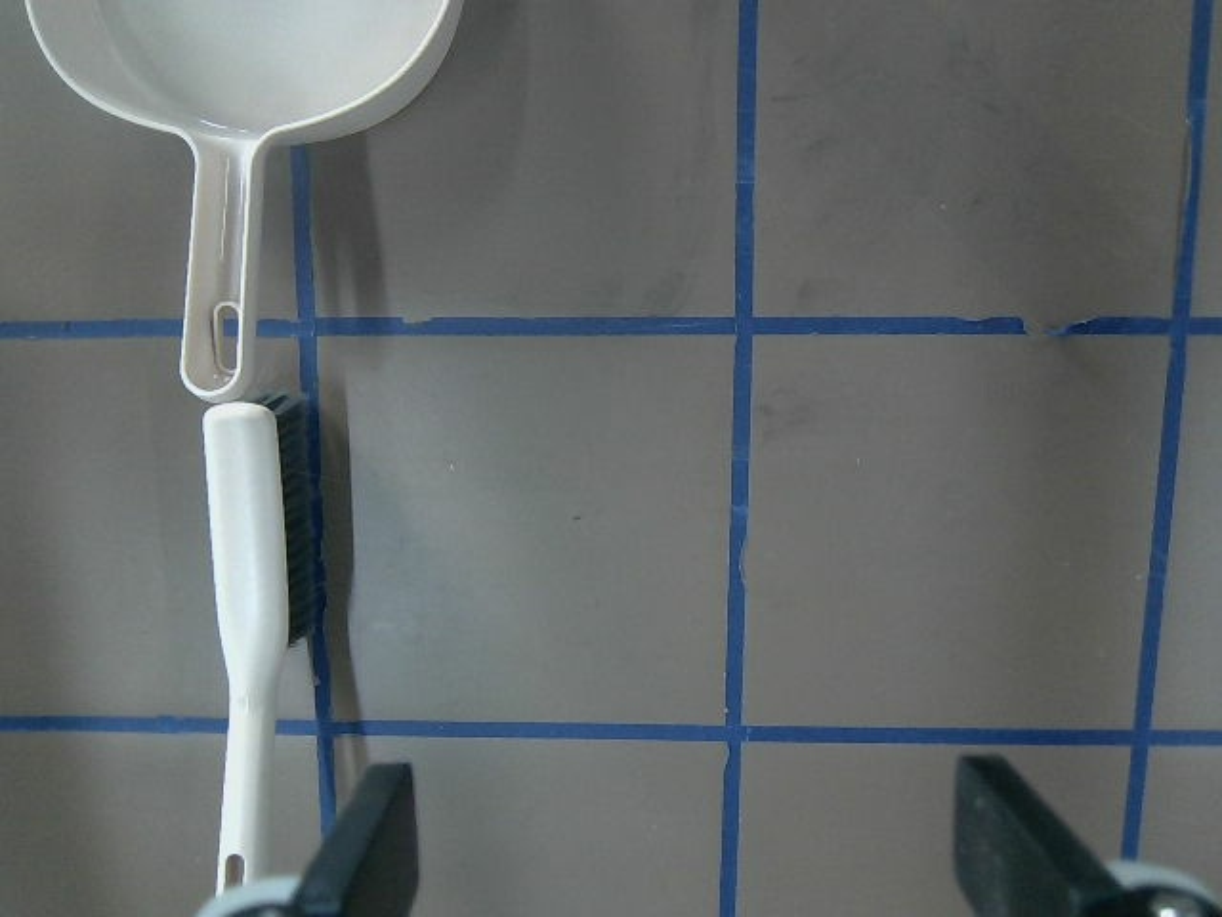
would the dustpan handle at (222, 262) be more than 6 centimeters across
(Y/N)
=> N
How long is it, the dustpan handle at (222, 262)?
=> That's around 13.2 centimeters.
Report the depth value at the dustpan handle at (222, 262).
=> Around 45.5 centimeters.
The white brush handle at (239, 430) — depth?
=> It's 44.8 centimeters away.
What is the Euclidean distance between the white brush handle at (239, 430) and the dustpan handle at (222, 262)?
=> Best guess: 8.8 centimeters.
